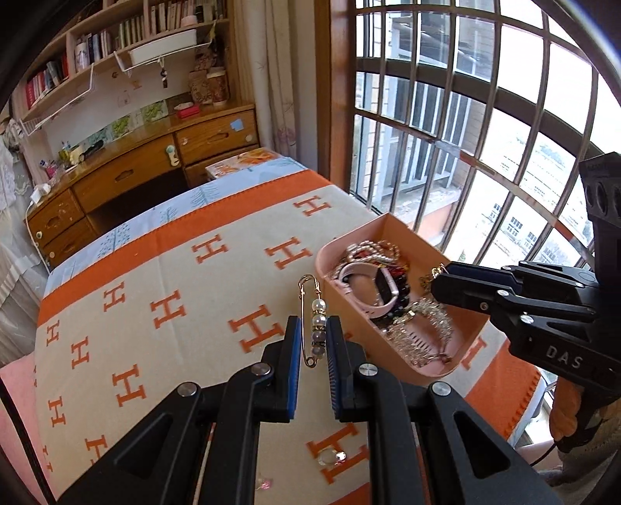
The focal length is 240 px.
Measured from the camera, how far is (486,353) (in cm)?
20.1

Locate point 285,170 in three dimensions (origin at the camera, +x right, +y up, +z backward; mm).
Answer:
(-50, 195, -475)

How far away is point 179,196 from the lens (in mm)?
436

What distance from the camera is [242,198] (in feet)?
1.332

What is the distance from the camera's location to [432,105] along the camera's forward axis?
465 mm

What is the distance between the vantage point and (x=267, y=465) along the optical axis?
14.8 centimetres

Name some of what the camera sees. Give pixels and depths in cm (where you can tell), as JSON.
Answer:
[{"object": "gold safety-pin brooch", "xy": [313, 321]}, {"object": "pearl bracelet", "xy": [367, 249]}, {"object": "ring", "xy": [332, 457]}, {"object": "bed blanket", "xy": [186, 295], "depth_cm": 27.0}, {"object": "sparkling necklace", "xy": [423, 330]}, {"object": "pink watch", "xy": [369, 289], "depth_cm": 26.3}]

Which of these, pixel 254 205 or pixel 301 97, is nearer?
pixel 254 205

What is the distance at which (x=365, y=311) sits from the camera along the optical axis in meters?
0.215

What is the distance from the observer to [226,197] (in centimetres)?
41.3

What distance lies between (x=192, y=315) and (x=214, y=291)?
0.040 meters

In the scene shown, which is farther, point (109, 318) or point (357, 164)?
point (357, 164)

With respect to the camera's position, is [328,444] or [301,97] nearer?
[328,444]

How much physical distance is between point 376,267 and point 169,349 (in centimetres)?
24.9

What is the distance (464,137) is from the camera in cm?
43.2

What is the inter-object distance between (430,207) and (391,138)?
0.271m

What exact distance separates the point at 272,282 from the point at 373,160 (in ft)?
2.193

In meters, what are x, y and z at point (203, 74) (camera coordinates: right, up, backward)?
(-0.556, 0.998, -0.869)
